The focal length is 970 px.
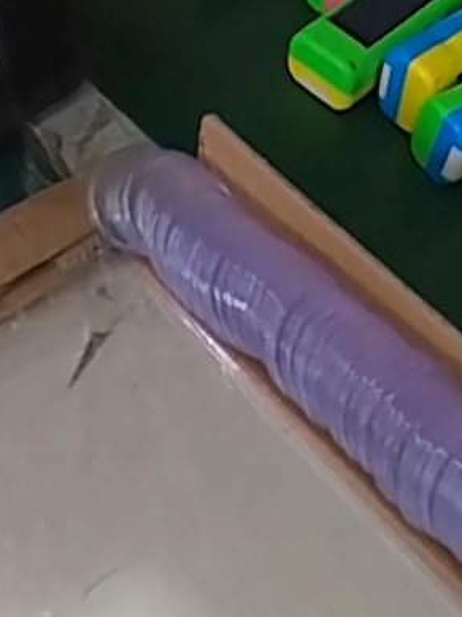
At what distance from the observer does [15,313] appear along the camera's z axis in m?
0.381

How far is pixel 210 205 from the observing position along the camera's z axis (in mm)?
382

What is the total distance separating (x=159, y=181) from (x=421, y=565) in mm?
177

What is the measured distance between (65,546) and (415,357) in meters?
0.141

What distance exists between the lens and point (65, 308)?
38.9 cm

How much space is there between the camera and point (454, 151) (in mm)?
437

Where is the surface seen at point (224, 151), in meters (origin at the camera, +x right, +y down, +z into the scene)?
(-0.003, -0.066, 0.401)

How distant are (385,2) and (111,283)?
0.214m

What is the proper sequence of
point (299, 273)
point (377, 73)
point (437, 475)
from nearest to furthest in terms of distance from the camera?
point (437, 475) < point (299, 273) < point (377, 73)

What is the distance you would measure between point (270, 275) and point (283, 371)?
0.037m

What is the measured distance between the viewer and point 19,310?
382 millimetres

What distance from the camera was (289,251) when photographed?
37.4cm

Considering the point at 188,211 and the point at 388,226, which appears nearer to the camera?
the point at 188,211

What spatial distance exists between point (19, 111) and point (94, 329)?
122 millimetres

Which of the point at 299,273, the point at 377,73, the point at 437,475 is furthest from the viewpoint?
the point at 377,73

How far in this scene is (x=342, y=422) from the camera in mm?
346

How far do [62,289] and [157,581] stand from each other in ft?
0.402

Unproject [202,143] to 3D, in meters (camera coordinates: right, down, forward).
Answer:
(-0.012, -0.069, 0.402)

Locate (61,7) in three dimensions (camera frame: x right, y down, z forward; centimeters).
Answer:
(-7.7, -13.7, 43.4)

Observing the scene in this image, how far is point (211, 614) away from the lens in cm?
33.2

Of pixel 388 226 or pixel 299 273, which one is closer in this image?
pixel 299 273

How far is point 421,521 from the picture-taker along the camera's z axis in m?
0.332
